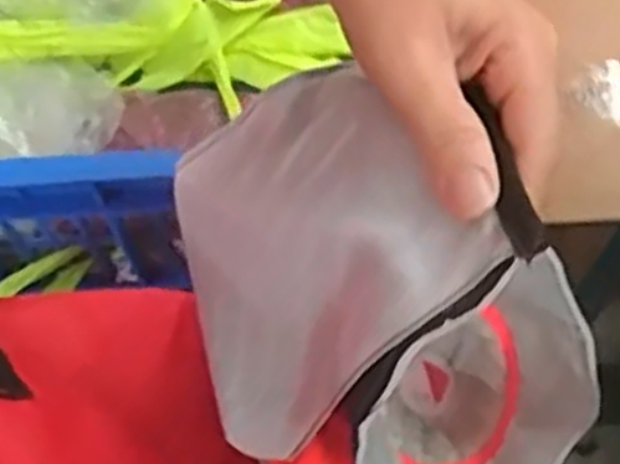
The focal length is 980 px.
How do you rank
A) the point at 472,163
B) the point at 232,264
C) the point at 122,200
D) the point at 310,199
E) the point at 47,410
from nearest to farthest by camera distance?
the point at 472,163 < the point at 310,199 < the point at 232,264 < the point at 47,410 < the point at 122,200

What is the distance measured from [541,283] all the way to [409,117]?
0.182 meters

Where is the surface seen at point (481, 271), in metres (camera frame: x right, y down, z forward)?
(0.055, 0.012, 0.308)

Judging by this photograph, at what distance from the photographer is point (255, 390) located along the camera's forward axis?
0.421m

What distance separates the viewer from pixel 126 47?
90.5cm

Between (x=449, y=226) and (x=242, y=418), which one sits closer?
(x=449, y=226)

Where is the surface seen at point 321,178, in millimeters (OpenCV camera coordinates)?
(4, -19, 356)

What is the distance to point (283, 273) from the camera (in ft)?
1.215

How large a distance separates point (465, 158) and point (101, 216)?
0.514m

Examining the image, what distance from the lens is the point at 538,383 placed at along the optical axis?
50.3 cm

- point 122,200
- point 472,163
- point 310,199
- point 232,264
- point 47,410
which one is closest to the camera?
point 472,163

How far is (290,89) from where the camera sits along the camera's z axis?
394mm

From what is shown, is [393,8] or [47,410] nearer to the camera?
[393,8]

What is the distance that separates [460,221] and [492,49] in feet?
0.187

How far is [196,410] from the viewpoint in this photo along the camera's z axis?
610mm

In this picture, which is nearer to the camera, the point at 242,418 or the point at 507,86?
the point at 507,86

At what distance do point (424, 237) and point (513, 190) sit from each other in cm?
3.5

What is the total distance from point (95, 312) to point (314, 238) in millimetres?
345

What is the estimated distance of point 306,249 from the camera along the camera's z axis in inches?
13.88

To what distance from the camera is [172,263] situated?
0.849 m

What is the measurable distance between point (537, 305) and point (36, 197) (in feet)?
1.398

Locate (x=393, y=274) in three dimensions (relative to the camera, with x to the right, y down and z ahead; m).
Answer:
(0.028, 0.014, 0.324)

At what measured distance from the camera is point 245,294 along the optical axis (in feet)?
1.301
